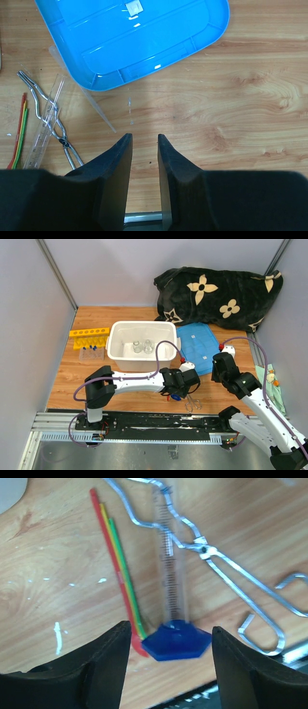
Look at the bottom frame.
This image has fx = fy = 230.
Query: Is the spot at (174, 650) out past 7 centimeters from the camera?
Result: yes
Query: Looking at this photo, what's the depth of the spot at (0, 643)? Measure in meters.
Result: Approximately 0.222 meters.
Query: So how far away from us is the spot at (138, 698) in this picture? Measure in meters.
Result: 0.235 meters, roughly.
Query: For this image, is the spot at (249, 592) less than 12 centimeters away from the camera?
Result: no
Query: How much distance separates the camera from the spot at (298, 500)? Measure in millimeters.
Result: That's 171 millimeters.
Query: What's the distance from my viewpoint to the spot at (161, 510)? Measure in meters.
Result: Close to 0.179 meters.
